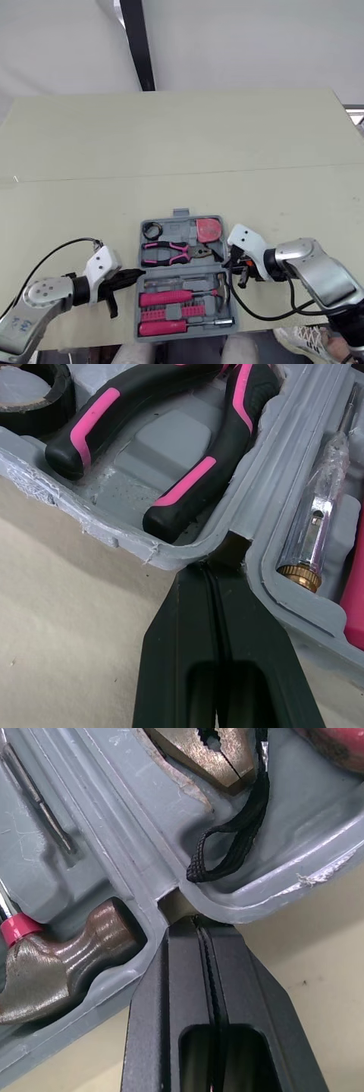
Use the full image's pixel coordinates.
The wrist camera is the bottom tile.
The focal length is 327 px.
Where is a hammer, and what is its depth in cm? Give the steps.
Pixel: (54, 972)
Edge pixels: (16, 942), (65, 1008)
Span in the image = √((65 − 16)² + (1008 − 942)²) = 82 px
Physical span ≈ 2.7 cm
Depth = focal length × physical span ÷ span in the image = 327 × 2.7 ÷ 82 = 10.8 cm
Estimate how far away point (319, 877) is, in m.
0.078
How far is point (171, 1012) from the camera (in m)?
0.061
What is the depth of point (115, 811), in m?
0.100
